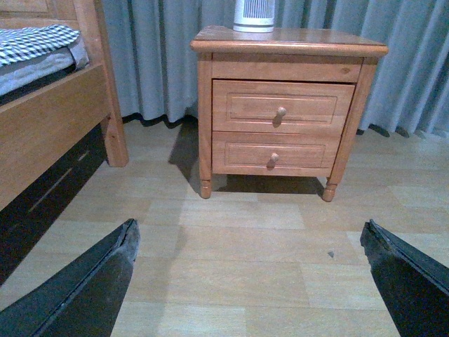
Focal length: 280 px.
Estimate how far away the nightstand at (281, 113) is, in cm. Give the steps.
Actual span: about 43.6 cm
Edge pixels: (199, 111), (361, 116)
Apparent span = sqrt((361 - 199)^2 + (116 - 111)^2) = 162 px
Distance from the camera = focal length * actual span / apparent span = 280 * 43.6 / 162 = 75.4 cm
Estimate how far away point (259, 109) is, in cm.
74.5
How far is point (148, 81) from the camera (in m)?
1.174
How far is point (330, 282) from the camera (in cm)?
65.2
